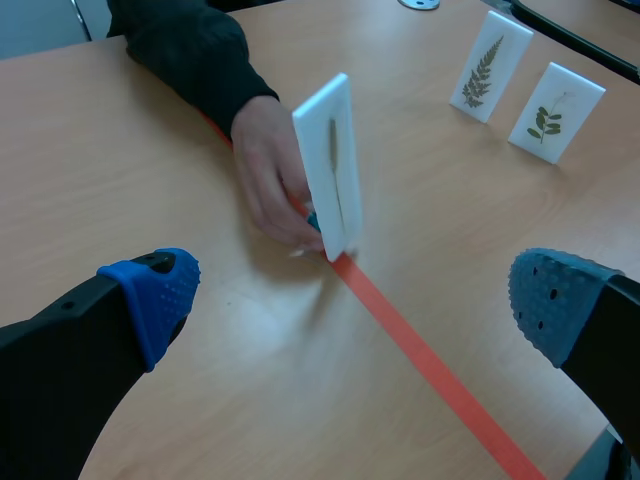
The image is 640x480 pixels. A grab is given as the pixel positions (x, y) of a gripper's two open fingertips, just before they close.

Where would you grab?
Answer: [[289, 132], [364, 141]]

